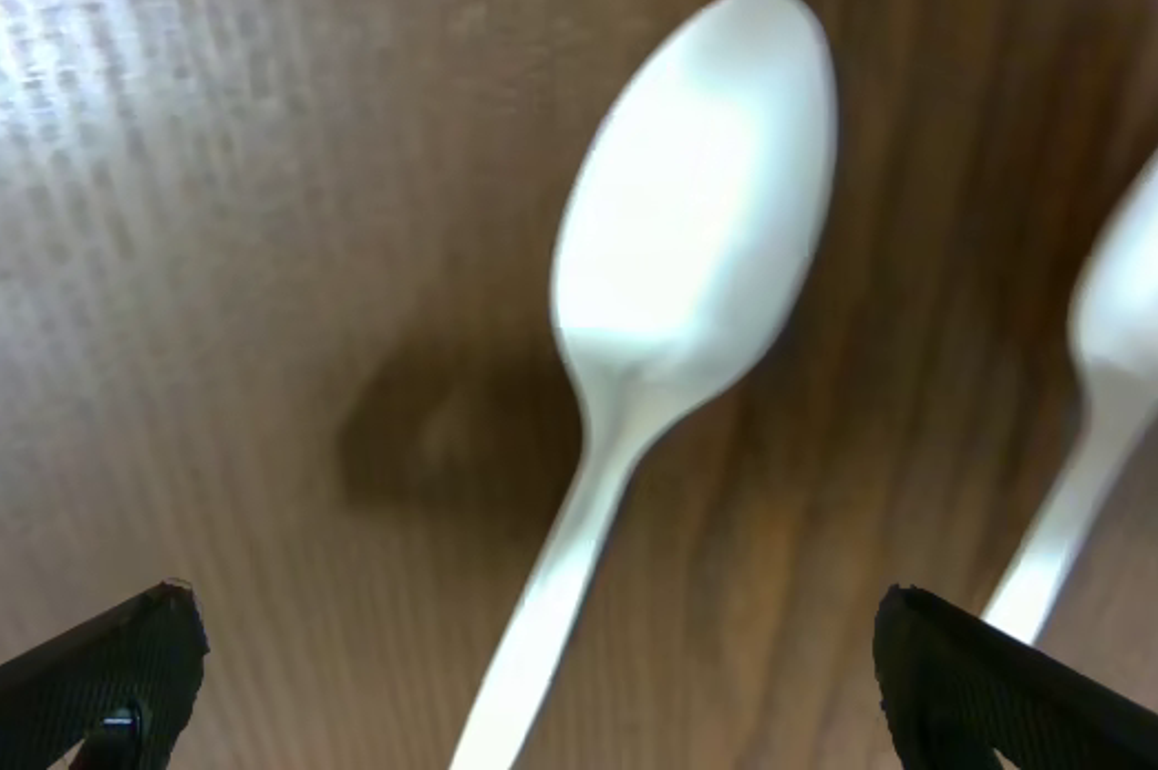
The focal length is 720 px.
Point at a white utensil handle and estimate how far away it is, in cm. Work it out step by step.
Position in the image: (548, 611)
Edges: (519, 601), (572, 624)
Size in pixels = sqrt((572 - 519)^2 + (624 - 601)^2) = 58 px
Actual size: about 1.1 cm
Distance = focal length * actual size / size in pixels = 720 * 1.1 / 58 = 13.7 cm
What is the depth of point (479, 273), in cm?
10.7
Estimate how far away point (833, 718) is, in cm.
15.7
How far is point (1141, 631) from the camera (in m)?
0.157
